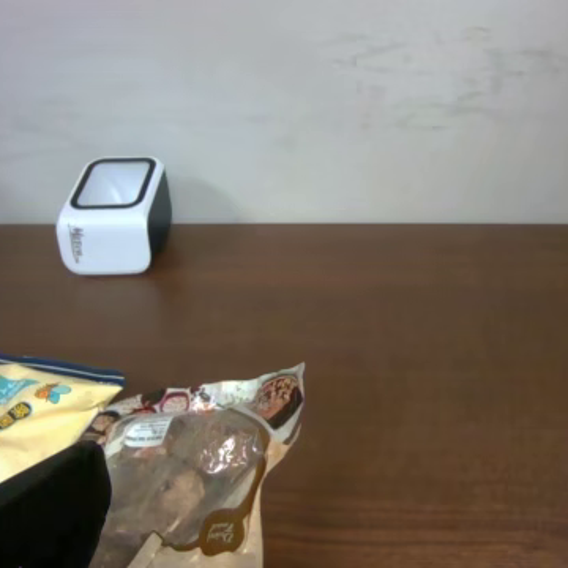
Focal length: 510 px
With respect to the gripper tips, the lateral displacement of the packet near (3, 409) is 20.5 centimeters left.
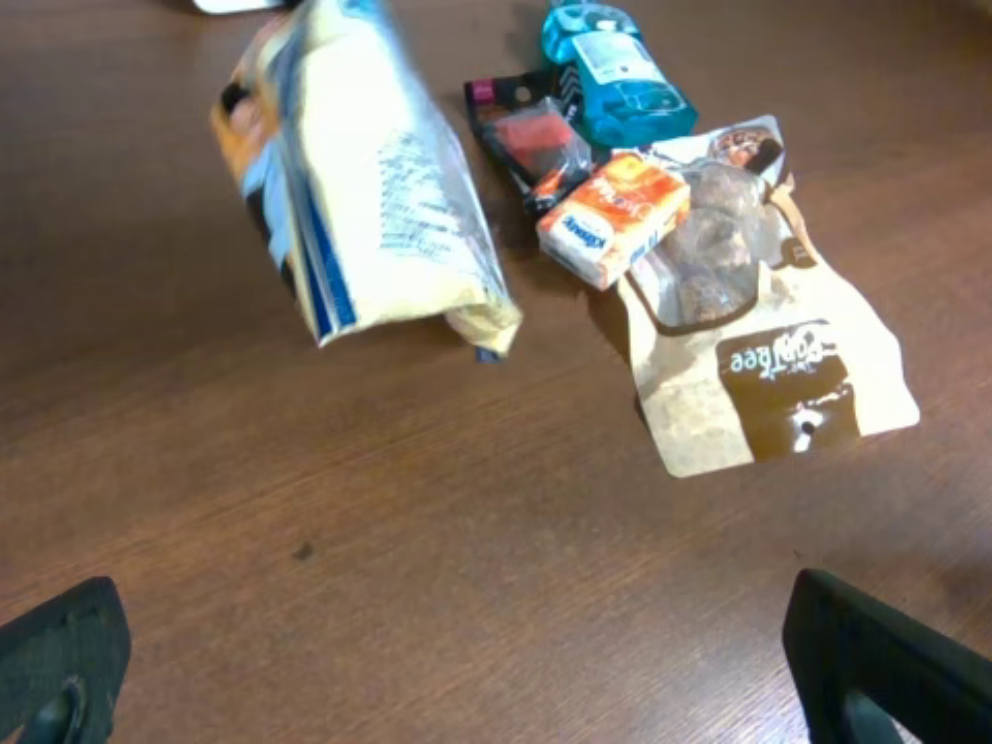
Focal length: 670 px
With respect to the gripper tips, the lateral displacement of the small orange packet is 9.4 centimeters right.
